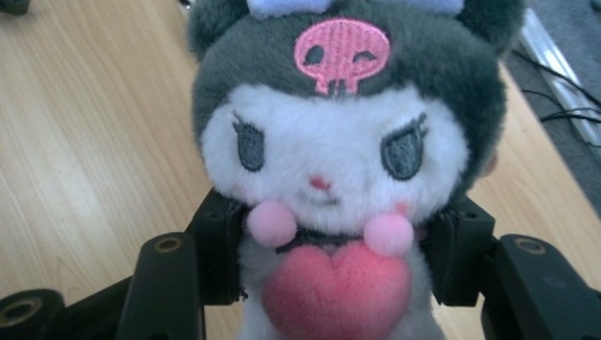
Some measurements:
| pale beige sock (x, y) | Not in the image. |
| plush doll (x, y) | (333, 170) |
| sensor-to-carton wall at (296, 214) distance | Can't see any carton wall. |
